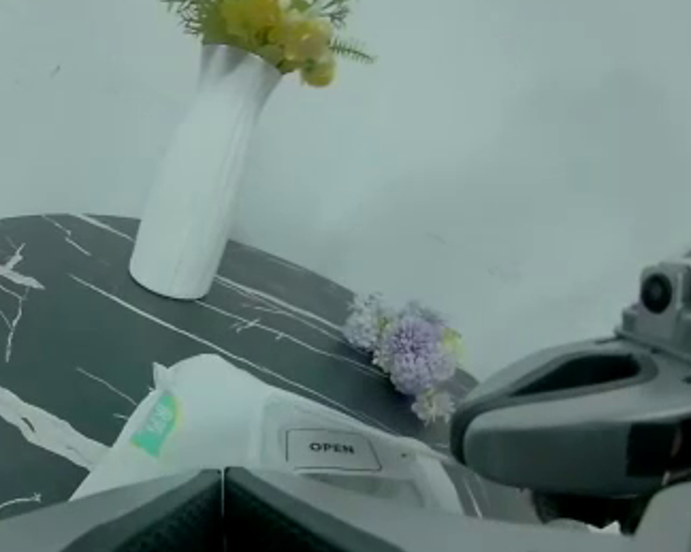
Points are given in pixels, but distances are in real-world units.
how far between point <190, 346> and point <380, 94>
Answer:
Roughly 75.9 centimetres
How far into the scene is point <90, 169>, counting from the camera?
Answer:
Roughly 37.4 centimetres
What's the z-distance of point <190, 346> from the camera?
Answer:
Roughly 23.4 centimetres
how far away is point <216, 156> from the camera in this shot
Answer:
Roughly 26.6 centimetres
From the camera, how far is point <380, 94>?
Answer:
Roughly 77.0 centimetres
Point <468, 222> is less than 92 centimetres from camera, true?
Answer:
Yes
